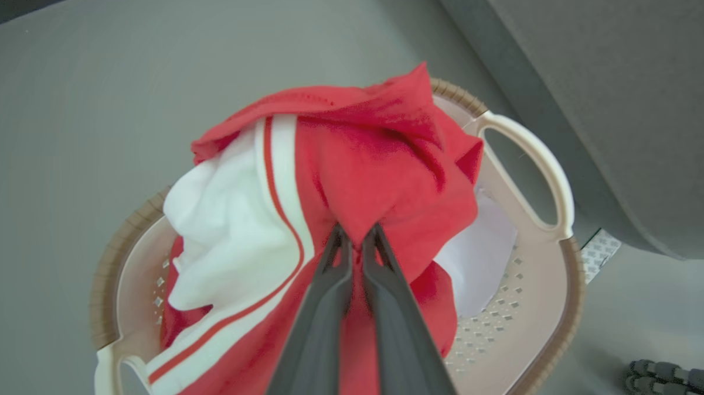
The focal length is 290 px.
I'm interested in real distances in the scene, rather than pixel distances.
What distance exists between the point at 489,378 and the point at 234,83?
38.0 centimetres

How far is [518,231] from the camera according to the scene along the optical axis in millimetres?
239

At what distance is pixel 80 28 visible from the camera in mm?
309

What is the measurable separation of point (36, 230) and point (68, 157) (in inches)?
3.10

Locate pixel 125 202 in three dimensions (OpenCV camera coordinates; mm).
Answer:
(-232, 5, 285)

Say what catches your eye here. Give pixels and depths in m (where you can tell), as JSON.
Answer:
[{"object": "floor", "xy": [121, 100], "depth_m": 0.304}, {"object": "basket", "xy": [502, 316], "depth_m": 0.230}, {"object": "clothing", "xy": [385, 176]}]

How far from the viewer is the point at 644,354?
1.295ft

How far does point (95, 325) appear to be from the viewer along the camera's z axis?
0.15m

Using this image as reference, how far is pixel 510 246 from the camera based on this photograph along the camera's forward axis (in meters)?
0.25

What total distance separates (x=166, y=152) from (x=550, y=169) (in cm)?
35.4

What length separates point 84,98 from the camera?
296 mm

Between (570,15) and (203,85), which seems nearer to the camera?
(570,15)

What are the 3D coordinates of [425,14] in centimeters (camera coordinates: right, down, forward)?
(10.6, -26.5, 41.5)

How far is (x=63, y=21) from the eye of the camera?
30.7 cm

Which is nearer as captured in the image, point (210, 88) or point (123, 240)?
point (123, 240)

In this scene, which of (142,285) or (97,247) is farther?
(97,247)

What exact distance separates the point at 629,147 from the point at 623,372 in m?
0.35

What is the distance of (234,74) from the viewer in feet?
1.11
